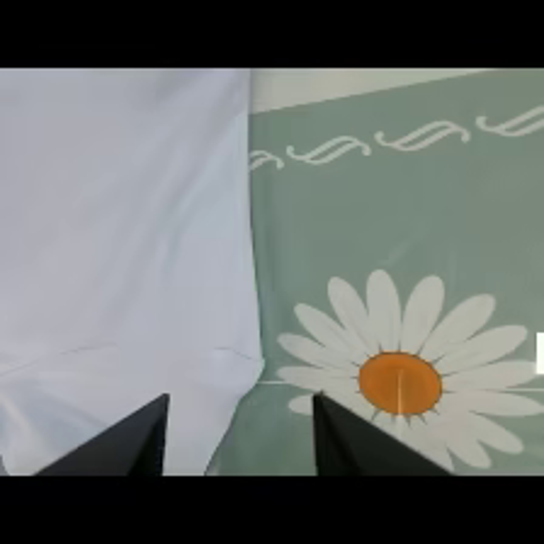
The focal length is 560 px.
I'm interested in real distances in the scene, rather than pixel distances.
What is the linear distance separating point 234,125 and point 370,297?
10.2 cm

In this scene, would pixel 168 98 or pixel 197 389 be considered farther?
pixel 197 389

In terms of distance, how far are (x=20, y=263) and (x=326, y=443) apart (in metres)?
0.226

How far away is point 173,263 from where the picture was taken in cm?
29.1

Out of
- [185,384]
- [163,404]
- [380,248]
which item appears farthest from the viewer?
[185,384]

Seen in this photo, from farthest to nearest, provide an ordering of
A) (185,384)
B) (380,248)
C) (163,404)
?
1. (185,384)
2. (380,248)
3. (163,404)

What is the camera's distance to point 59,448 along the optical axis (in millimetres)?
405

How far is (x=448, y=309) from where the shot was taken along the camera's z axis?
0.838ft

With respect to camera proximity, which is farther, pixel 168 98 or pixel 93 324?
pixel 93 324

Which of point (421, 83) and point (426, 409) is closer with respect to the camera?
point (421, 83)

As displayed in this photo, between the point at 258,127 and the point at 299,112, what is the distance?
0.062ft

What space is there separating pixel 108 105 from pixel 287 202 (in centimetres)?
9.3

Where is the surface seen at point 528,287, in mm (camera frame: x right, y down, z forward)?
(125, -6, 238)

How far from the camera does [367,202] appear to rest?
0.241m

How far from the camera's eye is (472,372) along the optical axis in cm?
26.9

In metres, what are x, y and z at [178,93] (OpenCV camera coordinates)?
(-0.025, -0.090, 0.239)

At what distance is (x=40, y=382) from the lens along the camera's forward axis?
1.257ft

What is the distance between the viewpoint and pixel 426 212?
23.5 cm

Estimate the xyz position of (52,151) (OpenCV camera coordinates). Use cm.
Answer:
(-9.1, -7.5, 27.6)

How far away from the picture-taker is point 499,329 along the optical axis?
0.253 m

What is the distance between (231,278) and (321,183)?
70mm

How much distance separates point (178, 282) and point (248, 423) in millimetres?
101

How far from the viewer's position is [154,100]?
0.802ft
